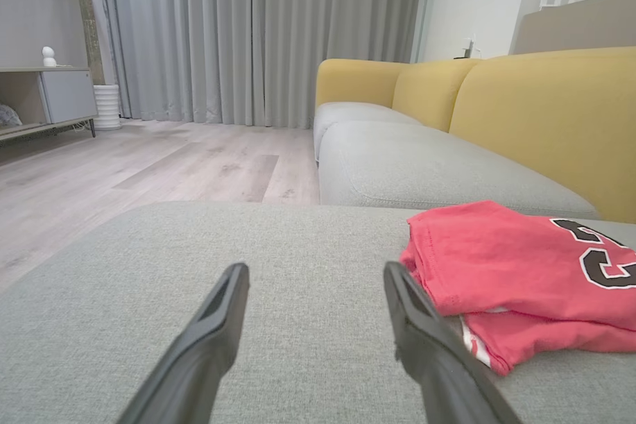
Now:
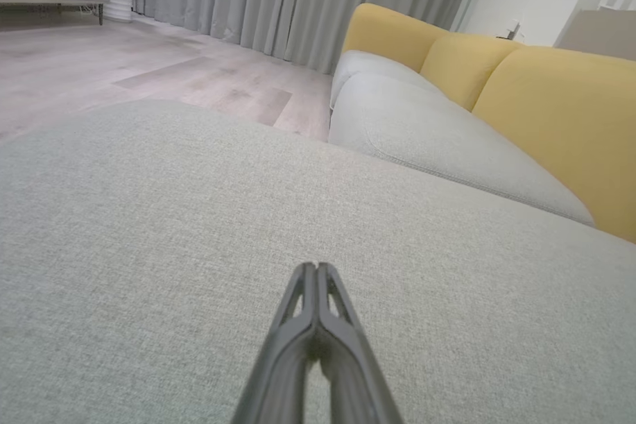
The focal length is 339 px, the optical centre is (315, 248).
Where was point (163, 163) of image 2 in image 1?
[157, 271]
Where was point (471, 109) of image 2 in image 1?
[447, 130]
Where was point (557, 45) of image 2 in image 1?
[512, 52]
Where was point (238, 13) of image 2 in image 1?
[215, 96]
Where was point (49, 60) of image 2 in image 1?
[53, 180]
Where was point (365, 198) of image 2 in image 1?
[352, 256]
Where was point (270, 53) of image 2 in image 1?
[251, 124]
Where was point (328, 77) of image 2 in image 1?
[309, 131]
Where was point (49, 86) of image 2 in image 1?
[56, 204]
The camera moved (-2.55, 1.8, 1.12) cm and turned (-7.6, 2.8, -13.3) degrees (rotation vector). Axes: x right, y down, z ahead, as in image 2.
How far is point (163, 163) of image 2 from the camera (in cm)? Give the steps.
In image 1: (157, 271)
Lens distortion: small
Corrected for the turn = (157, 271) rotated by (7.6, -2.8, 13.3) degrees = (139, 186)
Disparity in x = 139 − 163 = -24 px
Pixels from centre = 139 − 315 = -176 px
Depth = (focal length × move right − pixels from centre × move ahead) / disparity = (339 × (-2.55) − (-176) × 1.12) / (-24) = (-864.45 − (-197.12)) / (-24) = -667.33 / (-24) = 27.8 cm
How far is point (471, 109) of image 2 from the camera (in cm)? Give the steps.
In image 1: (447, 130)
Lens distortion: small
Corrected for the turn = (447, 130) rotated by (7.6, -2.8, 13.3) degrees = (464, 114)
Disparity in x = 464 − 471 = -7 px, too small to triangulate
Depth by eye ≈ 160.3 cm
